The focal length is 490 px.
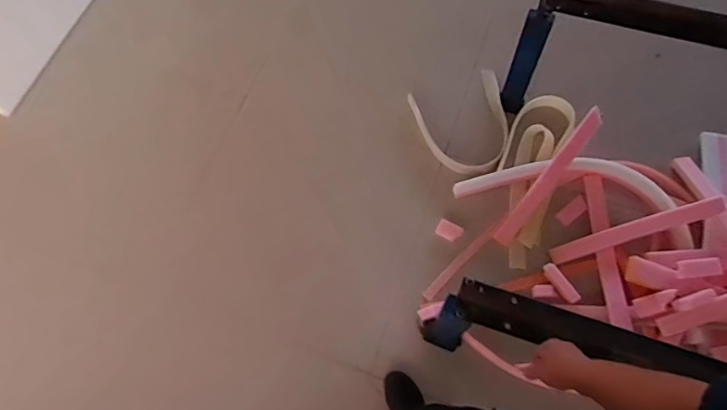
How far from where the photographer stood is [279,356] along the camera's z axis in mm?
1548

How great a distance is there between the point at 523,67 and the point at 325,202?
786 millimetres

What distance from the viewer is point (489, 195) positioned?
5.414 ft

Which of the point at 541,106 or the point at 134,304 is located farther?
the point at 541,106

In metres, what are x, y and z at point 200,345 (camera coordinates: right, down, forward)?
(-0.505, 0.435, 1.519)

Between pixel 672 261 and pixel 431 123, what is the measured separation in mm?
956

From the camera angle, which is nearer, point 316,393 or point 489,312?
point 489,312

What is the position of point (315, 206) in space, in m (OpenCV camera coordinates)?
(-0.154, 0.004, 1.571)

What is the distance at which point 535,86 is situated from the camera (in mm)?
2536

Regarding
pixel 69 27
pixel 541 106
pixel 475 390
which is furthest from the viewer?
pixel 69 27

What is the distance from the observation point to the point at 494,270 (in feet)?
5.203

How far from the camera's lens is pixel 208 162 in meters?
2.037

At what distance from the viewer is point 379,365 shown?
150.7cm

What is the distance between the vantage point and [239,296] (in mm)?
1584

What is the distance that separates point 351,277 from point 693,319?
98.1cm

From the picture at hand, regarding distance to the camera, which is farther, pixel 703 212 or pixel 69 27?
pixel 69 27

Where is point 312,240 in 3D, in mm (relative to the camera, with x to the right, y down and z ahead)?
(-164, 115, 1585)

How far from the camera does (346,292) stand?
62.07 inches

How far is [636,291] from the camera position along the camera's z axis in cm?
141.4

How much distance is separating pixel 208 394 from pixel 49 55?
61.85 inches

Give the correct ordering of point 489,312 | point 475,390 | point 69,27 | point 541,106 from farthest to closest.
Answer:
point 69,27 → point 541,106 → point 475,390 → point 489,312

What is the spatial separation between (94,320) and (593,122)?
164.3 cm

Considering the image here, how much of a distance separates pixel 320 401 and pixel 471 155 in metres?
1.008
